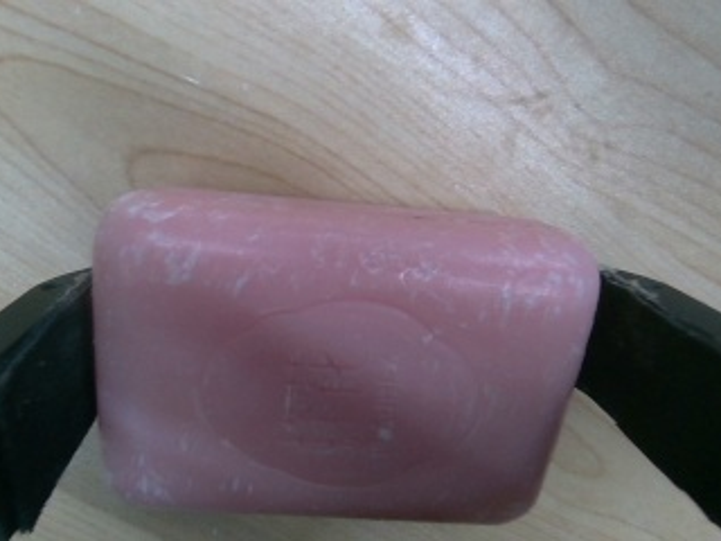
Prompt: Guess how far pixel (641,158) is from the lens.
Response: 3.9 in

Prompt: How far from the camera would you say pixel (70,73) is?
Response: 3.3 in

Prompt: Can you tell how far pixel (210,352) is from the camera?
Response: 2.6 in

Prompt: How much distance separates the camera from the pink soap bar at (343,357)?
Response: 2.6 in

Prompt: distance camera pixel (221,433)
Response: 2.7 in

Prompt: Estimate how far pixel (294,330) lies from the pink soap bar at (343,357) in the physical scene.
Response: 0.3 in

Prompt: How far does the camera sit from pixel (501,456)?
Response: 2.9 in

